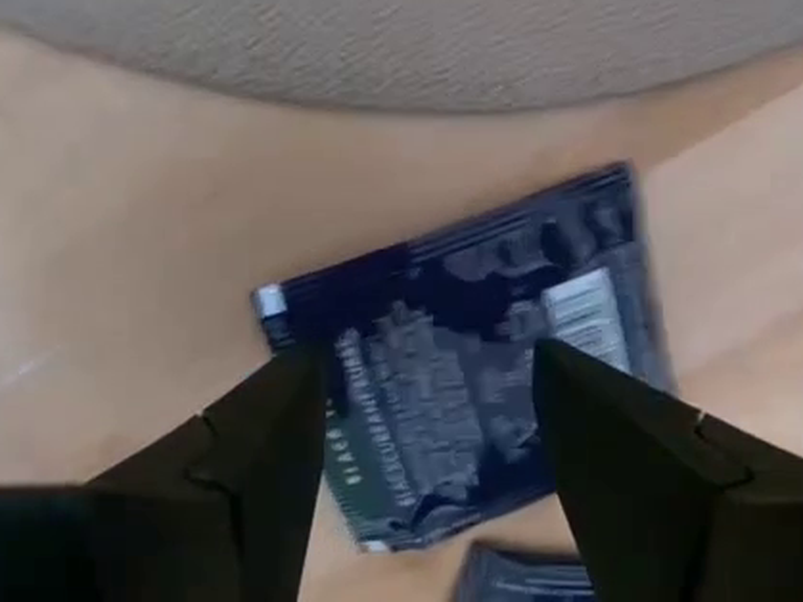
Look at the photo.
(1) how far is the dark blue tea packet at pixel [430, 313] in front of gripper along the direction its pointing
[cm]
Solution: Around 1.0 cm
